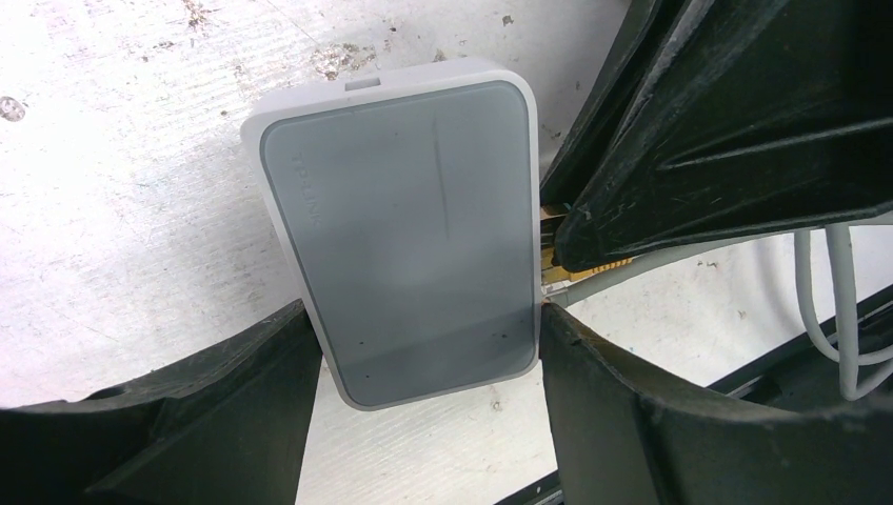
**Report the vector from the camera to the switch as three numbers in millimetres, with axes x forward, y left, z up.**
[119, 11, 10]

